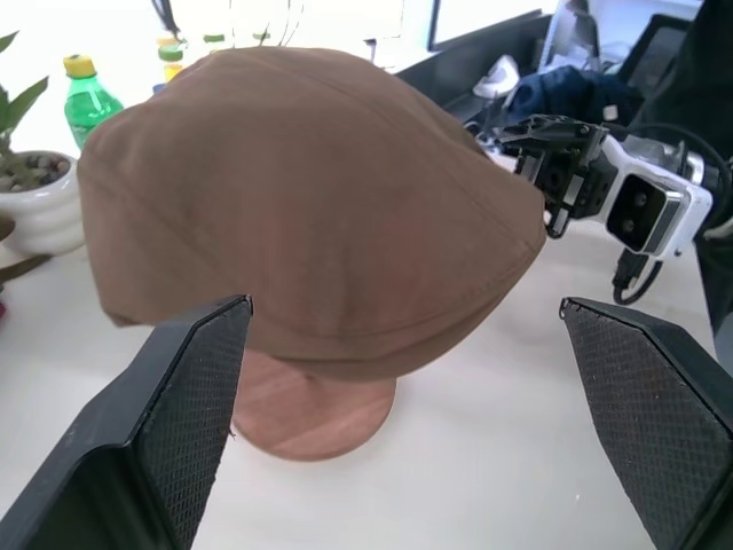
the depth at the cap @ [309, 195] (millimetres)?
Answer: about 191 millimetres
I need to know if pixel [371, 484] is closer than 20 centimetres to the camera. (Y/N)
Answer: N
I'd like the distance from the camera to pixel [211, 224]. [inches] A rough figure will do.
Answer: about 8 inches
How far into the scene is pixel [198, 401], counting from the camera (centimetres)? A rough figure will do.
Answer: about 7 centimetres
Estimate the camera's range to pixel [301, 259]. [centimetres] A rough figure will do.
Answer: about 19 centimetres
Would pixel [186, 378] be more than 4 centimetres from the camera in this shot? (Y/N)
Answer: Y
